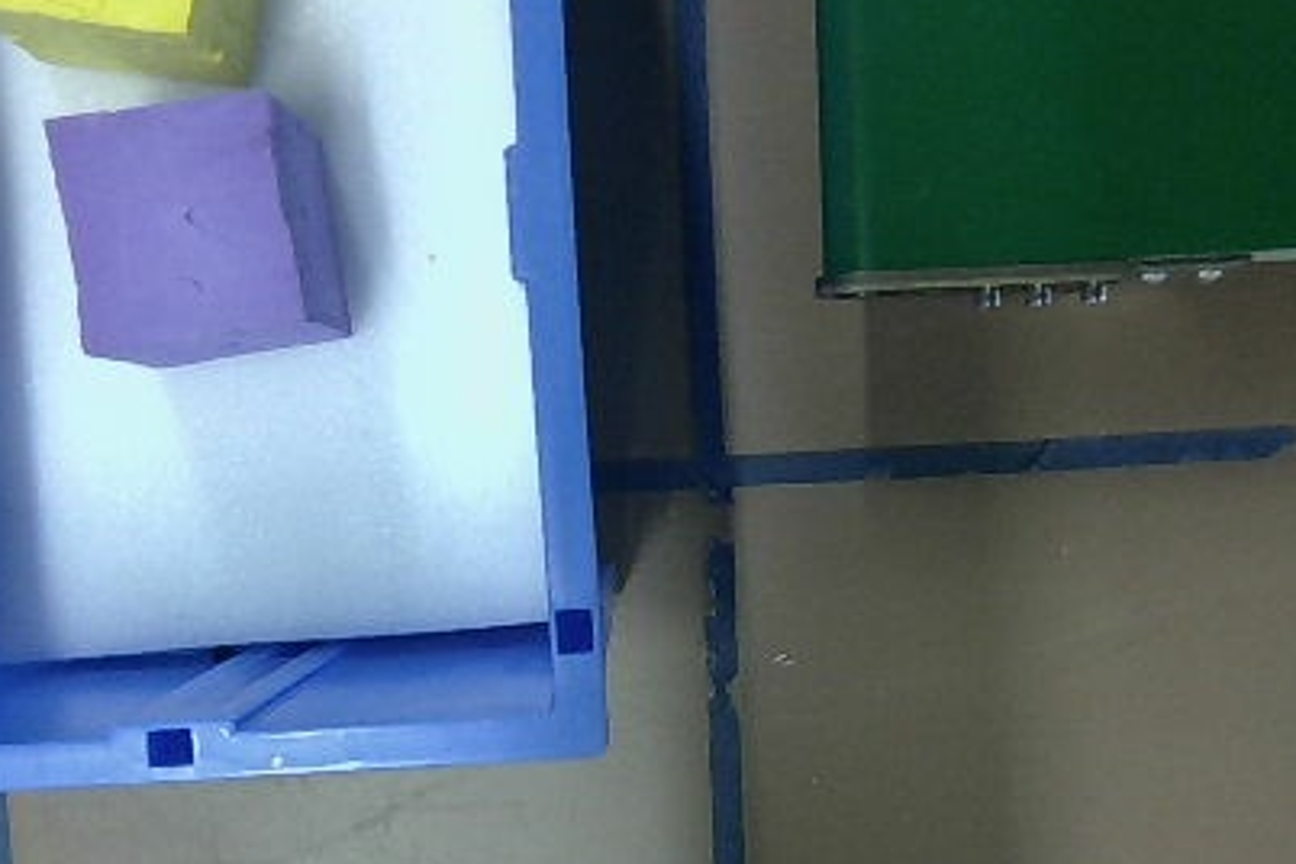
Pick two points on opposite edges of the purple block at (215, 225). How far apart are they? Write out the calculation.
Actual span ≈ 7.0 cm
Opposite edges: (72, 250), (327, 207)
Span in the image = sqrt((327 - 72)^2 + (250 - 207)^2) = 259 px
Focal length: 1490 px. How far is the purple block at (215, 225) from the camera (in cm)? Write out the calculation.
Distance from the camera = focal length * actual span / span in the image = 1490 * 7.0 / 259 = 40.3 cm
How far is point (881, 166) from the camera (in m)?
0.397
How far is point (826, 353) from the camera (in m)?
0.469
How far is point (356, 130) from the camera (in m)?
0.436
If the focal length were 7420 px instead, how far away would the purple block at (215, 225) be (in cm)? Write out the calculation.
Distance from the camera = focal length * actual span / span in the image = 7420 * 7.0 / 259 = 200.5 cm
